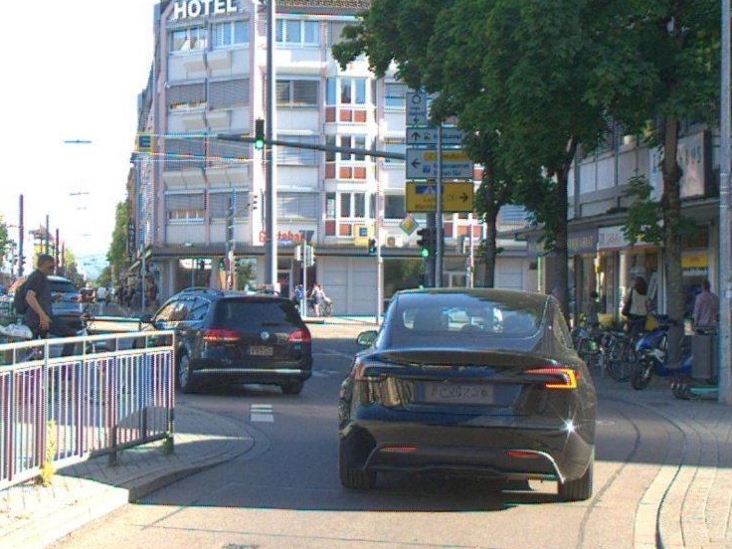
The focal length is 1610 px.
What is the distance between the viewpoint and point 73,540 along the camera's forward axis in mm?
9303

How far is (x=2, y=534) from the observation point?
897 cm

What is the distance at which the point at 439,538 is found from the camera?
993 centimetres

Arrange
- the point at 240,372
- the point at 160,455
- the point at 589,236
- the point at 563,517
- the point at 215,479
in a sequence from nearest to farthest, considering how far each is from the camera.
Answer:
the point at 563,517, the point at 215,479, the point at 160,455, the point at 240,372, the point at 589,236

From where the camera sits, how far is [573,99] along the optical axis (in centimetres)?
2901

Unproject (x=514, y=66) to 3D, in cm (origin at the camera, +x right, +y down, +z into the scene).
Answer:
(238, -318, 2604)

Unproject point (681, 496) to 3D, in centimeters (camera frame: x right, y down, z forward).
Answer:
(232, 157, 1212)

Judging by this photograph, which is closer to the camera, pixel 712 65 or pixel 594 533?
pixel 594 533

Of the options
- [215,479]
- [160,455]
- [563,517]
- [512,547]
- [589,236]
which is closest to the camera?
[512,547]

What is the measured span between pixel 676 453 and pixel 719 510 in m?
3.87

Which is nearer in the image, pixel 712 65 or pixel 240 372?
pixel 240 372

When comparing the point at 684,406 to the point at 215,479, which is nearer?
the point at 215,479

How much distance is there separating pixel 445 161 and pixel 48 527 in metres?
37.4

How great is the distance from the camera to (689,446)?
16024 millimetres

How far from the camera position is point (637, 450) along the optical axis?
15481 mm

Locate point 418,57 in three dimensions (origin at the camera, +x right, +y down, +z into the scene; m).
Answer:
(1.11, -4.50, 35.02)

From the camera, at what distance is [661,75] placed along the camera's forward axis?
2664 cm

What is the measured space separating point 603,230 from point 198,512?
31.0 m

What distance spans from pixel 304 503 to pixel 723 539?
2.84 m

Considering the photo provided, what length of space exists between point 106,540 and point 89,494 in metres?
1.18

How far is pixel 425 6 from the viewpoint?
105 ft

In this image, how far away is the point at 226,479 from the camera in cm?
1214

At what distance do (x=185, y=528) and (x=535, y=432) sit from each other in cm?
244
